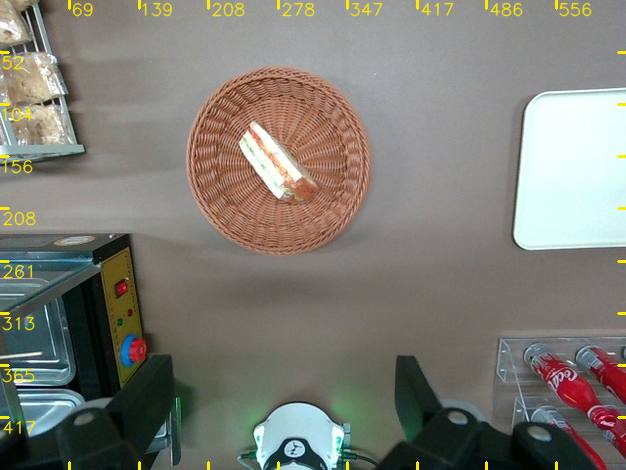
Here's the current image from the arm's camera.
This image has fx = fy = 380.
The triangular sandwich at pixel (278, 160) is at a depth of 0.550 meters.
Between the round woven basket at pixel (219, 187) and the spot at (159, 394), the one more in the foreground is the spot at (159, 394).
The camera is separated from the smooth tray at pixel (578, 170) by 0.639 meters.
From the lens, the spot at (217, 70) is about 0.617 meters away.
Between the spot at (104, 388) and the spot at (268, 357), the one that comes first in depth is the spot at (104, 388).
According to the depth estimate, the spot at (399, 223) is 0.675 meters from the camera.
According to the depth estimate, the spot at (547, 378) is 0.682 meters from the camera.
